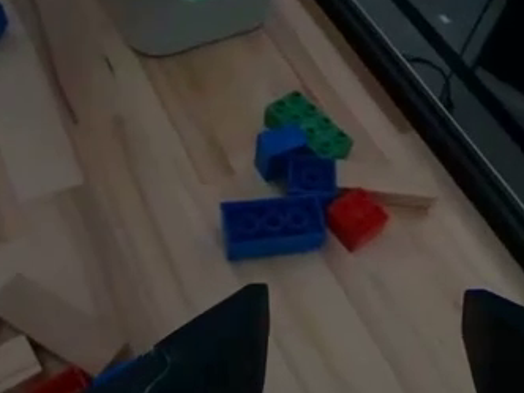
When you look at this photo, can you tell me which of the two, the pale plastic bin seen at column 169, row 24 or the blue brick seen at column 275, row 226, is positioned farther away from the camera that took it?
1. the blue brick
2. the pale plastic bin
2
